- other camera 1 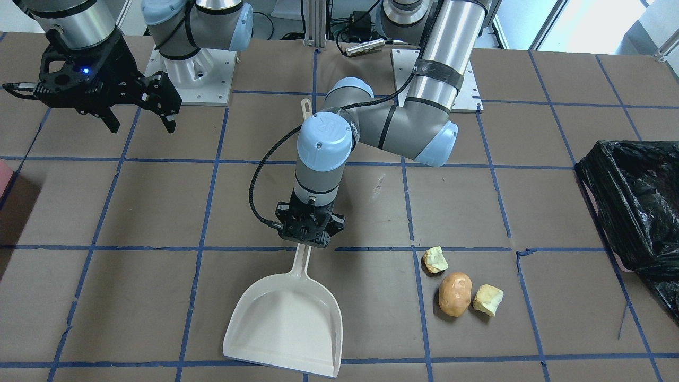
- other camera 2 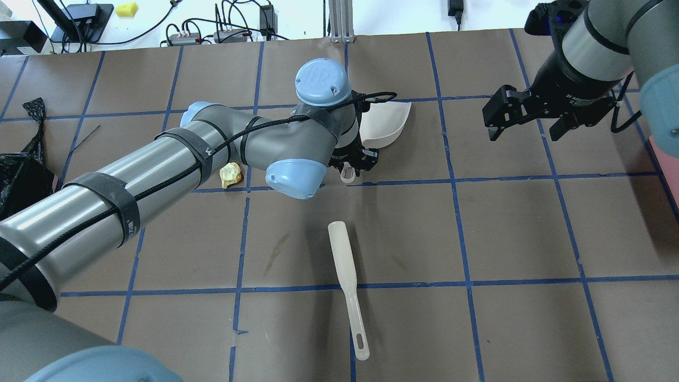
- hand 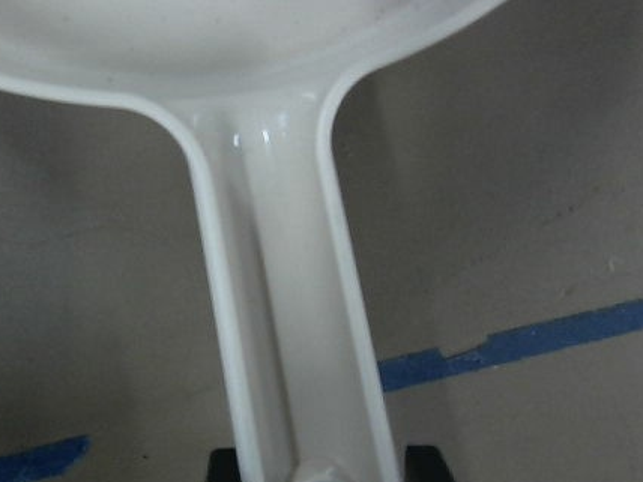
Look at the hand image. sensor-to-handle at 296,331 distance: 15 cm
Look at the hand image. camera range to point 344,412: 14 cm
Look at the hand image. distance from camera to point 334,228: 15 cm
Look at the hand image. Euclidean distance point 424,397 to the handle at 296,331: 9 cm
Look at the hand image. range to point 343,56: 20 cm
